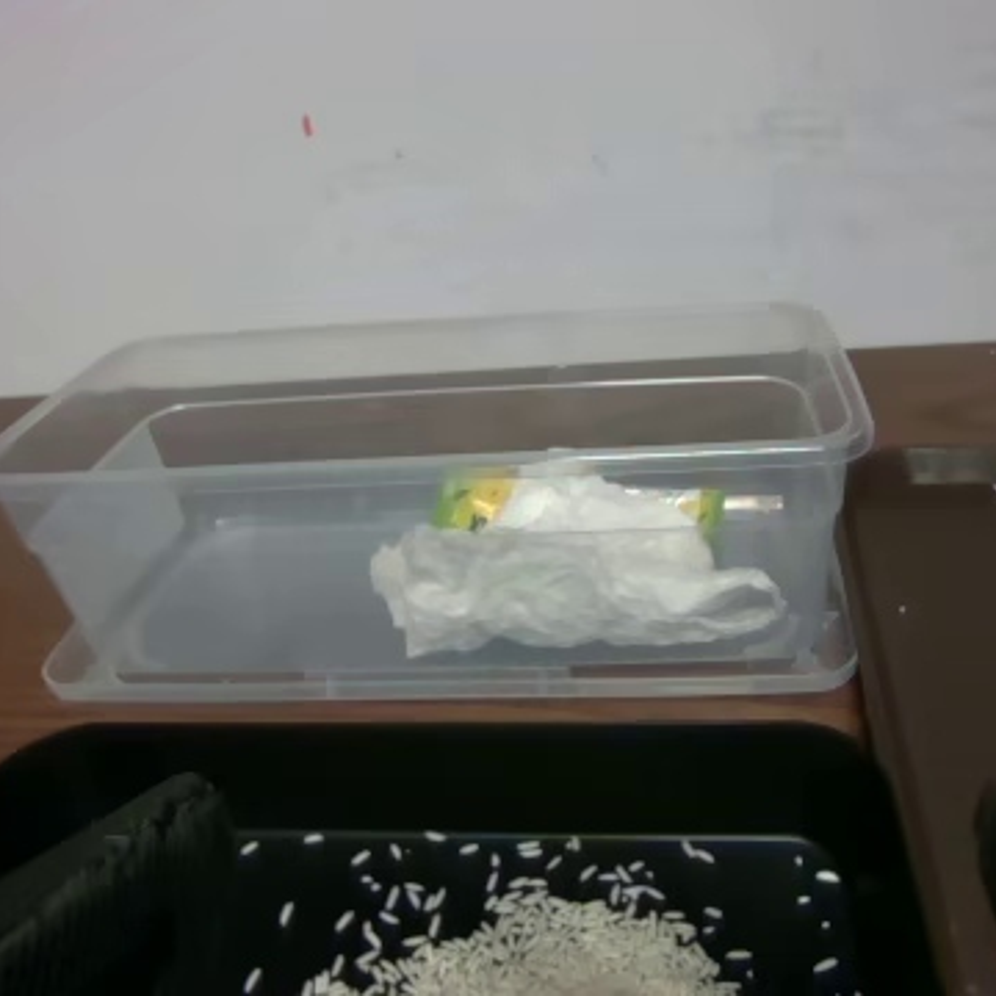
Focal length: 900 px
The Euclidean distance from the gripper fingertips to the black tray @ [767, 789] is 0.20 m.
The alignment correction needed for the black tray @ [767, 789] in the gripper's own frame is 0.05 m right and 0.13 m down.
